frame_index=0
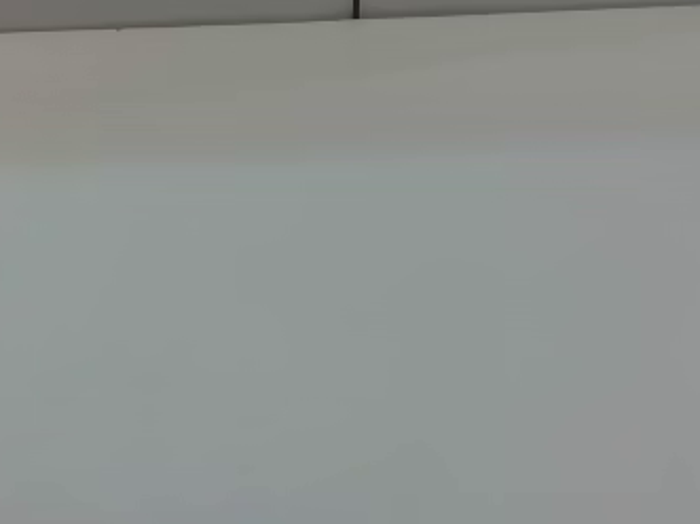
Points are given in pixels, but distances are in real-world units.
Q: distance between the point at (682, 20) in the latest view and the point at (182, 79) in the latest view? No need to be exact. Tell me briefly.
The distance is about 265 mm.

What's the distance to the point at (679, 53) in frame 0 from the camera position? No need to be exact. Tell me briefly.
It's about 680 mm away.

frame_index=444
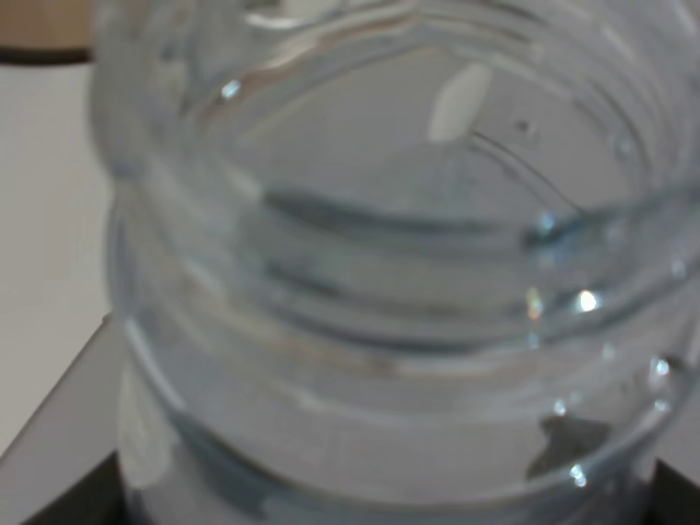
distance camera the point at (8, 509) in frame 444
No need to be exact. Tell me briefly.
304 mm.

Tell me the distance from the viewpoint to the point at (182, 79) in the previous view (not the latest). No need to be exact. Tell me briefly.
Looks like 664 mm.

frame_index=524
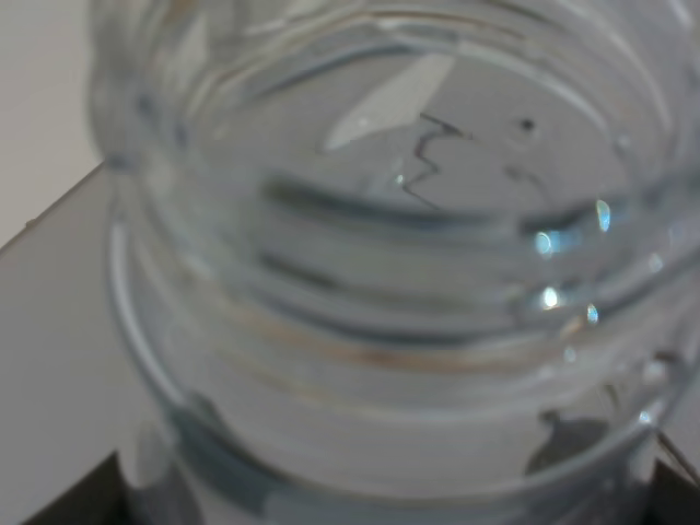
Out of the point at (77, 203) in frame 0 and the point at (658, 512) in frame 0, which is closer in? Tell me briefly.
Closer: the point at (658, 512) in frame 0

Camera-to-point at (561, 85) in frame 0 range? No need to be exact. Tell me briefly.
Somewhere near 657 mm.

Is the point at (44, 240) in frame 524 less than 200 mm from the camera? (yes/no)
no

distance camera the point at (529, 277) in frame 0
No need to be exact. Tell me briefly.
Depth: 544 mm.

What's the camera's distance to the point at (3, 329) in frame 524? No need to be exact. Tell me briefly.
It's about 271 mm away.

